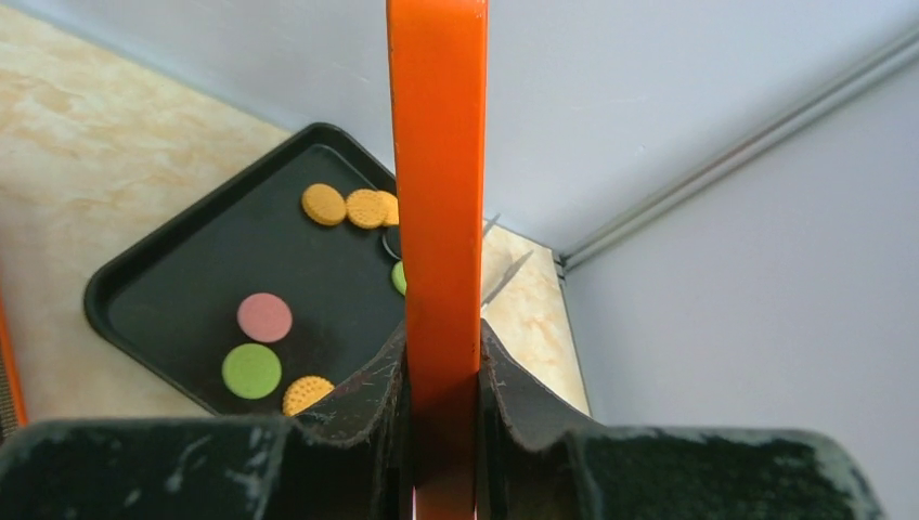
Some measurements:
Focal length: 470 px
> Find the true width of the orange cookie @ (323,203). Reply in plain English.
Edge to edge, the orange cookie @ (323,203) spans 4.9 cm.
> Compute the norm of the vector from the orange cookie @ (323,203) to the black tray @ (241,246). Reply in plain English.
The black tray @ (241,246) lies at a distance from the orange cookie @ (323,203) of about 10.4 cm.
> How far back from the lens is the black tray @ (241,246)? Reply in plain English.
The black tray @ (241,246) is at a depth of 42.7 cm.
